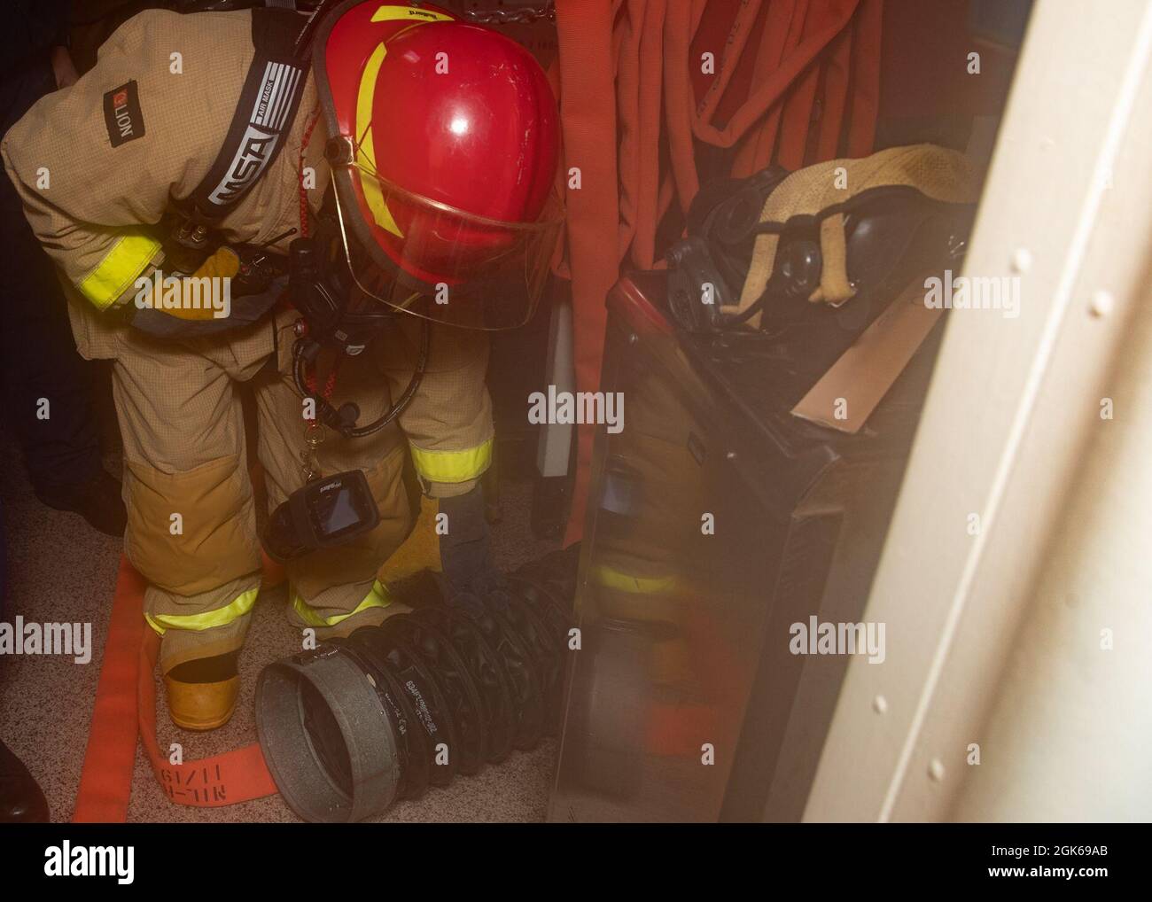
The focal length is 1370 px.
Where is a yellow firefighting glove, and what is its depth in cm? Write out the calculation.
Position in the image: (195, 289)
Edges: (137, 307), (238, 268)
Size in pixels = sqrt((238 - 137)**2 + (307 - 268)**2) = 108 px
Real size ~ 15.0 cm
Depth = focal length * real size / size in pixels = 1370 * 15.0 / 108 = 190.3 cm
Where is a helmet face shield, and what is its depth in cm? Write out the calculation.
Position in the image: (453, 249)
Edges: (340, 229), (545, 281)
Size in pixels = sqrt((545 - 340)**2 + (281 - 229)**2) = 211 px
Real size ~ 27.9 cm
Depth = focal length * real size / size in pixels = 1370 * 27.9 / 211 = 181.2 cm
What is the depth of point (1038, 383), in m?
1.02
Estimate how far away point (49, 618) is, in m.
2.22
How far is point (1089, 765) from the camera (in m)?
1.04
